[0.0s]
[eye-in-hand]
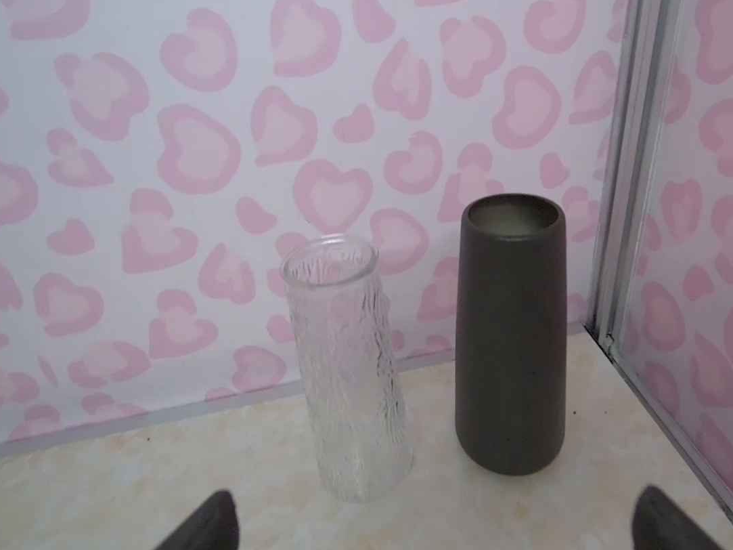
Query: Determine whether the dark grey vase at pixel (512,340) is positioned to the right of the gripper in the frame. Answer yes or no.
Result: yes
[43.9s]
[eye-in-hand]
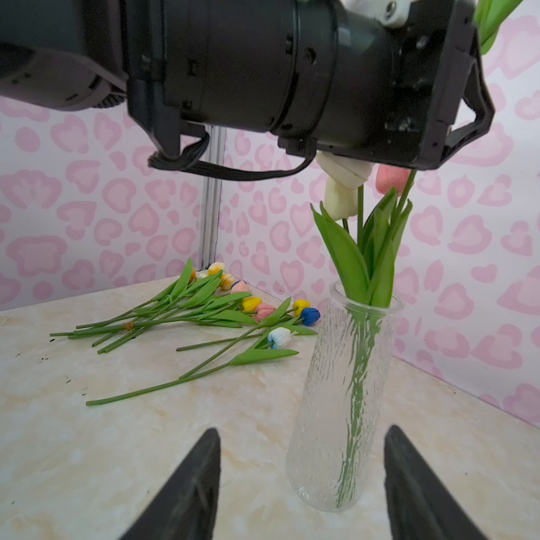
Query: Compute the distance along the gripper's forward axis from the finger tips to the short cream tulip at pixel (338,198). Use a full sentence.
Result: The remaining forward travel before the fingers are even with the short cream tulip at pixel (338,198) is 8 in.
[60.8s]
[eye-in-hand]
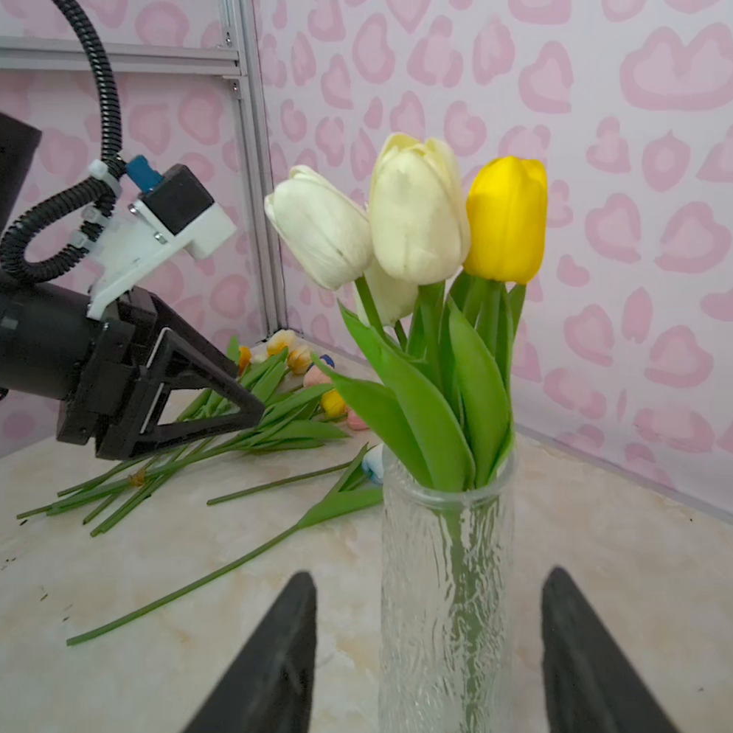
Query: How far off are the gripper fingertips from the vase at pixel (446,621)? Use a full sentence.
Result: From the end effector fingertips to the vase at pixel (446,621) it is 7 in.
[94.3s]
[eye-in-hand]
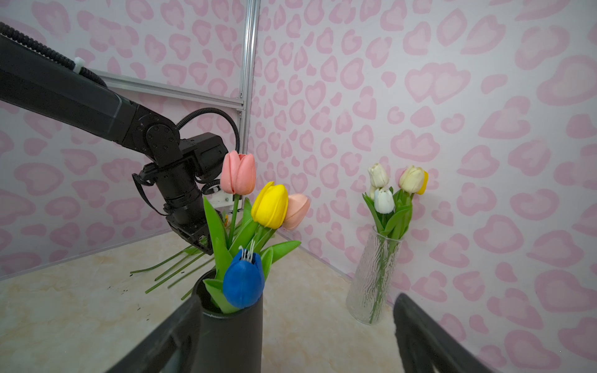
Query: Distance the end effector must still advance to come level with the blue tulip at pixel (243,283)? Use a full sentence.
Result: Ignoring sideways offset, the blue tulip at pixel (243,283) is ahead of the fingertips along the gripper's axis by 2 in.
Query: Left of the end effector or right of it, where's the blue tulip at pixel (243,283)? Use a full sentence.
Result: The blue tulip at pixel (243,283) lies to the gripper's left.
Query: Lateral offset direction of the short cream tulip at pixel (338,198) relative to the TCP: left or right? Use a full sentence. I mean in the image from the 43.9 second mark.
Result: Aligning the TCP with the short cream tulip at pixel (338,198) requires a shift to the right.
